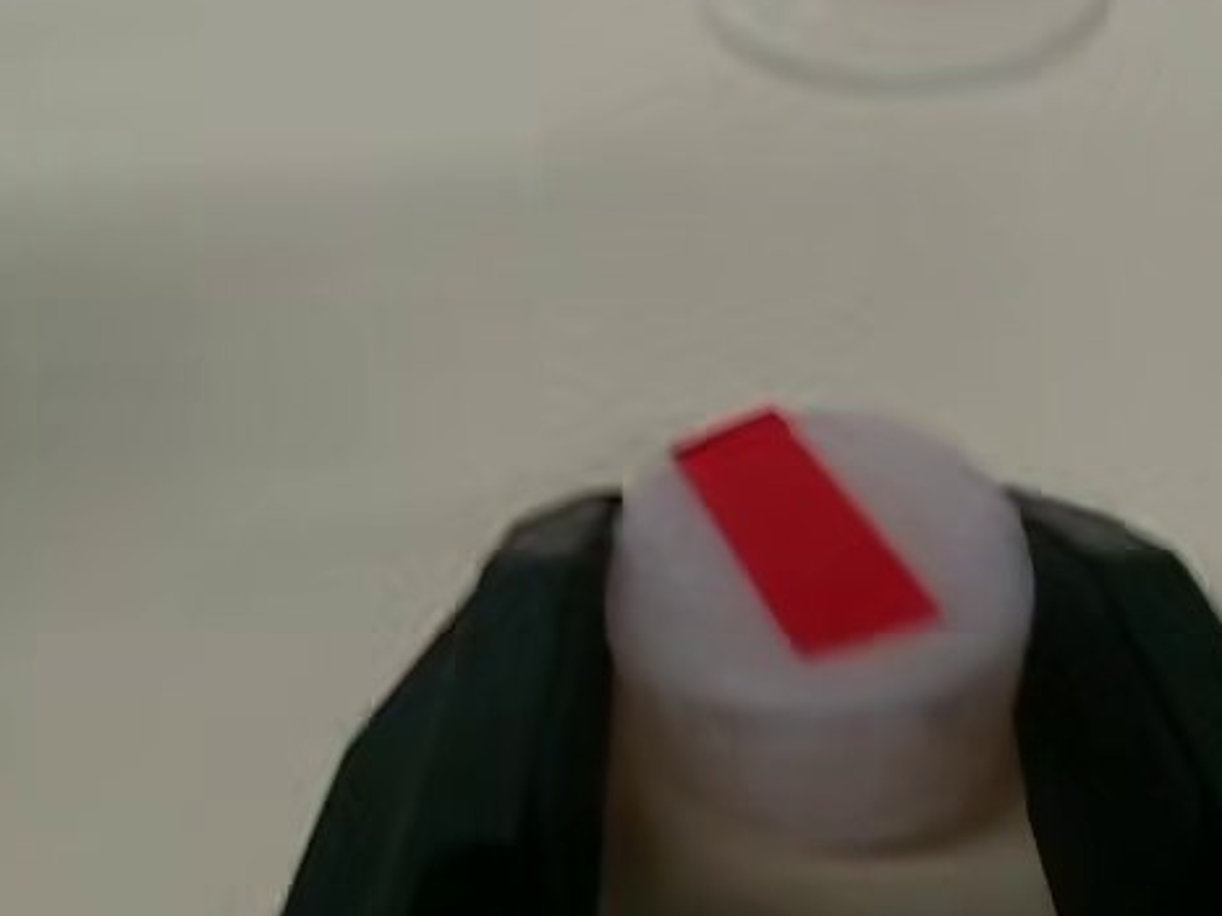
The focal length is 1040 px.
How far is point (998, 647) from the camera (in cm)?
7.5
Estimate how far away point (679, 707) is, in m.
0.077
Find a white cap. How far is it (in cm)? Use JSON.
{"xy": [817, 632], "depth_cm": 7.7}
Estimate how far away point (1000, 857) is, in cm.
8.1
